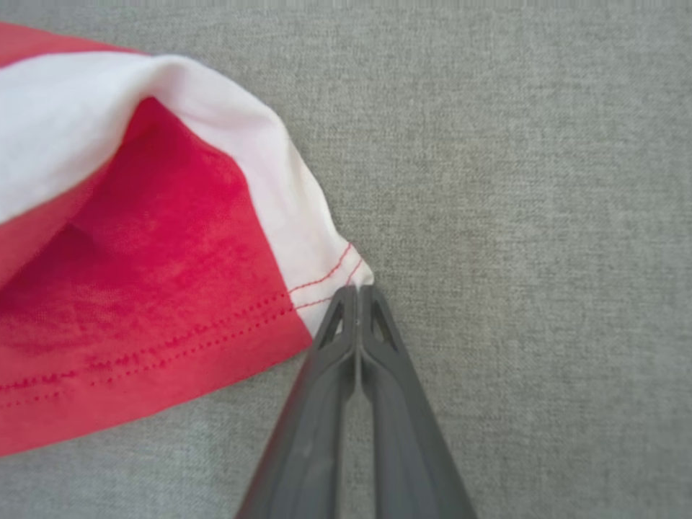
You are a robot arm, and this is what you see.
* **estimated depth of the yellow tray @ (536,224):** Not in the image.
* **the point at (644,90) ↔ the point at (113,365) distance:** 173 millimeters.
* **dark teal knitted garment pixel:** Not visible.
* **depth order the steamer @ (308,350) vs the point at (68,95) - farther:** No steamer in this image.
